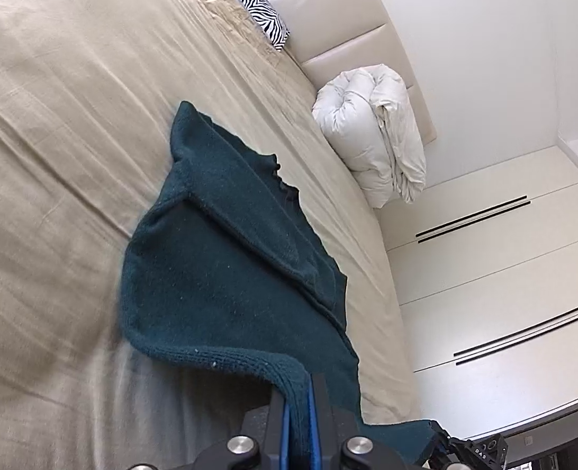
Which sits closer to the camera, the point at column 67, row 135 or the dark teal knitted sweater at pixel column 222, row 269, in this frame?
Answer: point at column 67, row 135
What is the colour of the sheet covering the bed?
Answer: The sheet is beige.
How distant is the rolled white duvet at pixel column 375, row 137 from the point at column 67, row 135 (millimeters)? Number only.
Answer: 1357
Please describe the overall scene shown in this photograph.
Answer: The photograph shows a tilted view of a bedroom, with a dark teal knitted garment lying on a beige bed and held at its edge by a gripper. A bundled white duvet rests near a cream padded headboard, and pale cabinets with long dark handles stand beyond the bed. Part of another mechanical device is visible at the lower right, near another part of the garment.
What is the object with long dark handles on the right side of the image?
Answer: It is a white wardrobe or cabinet.
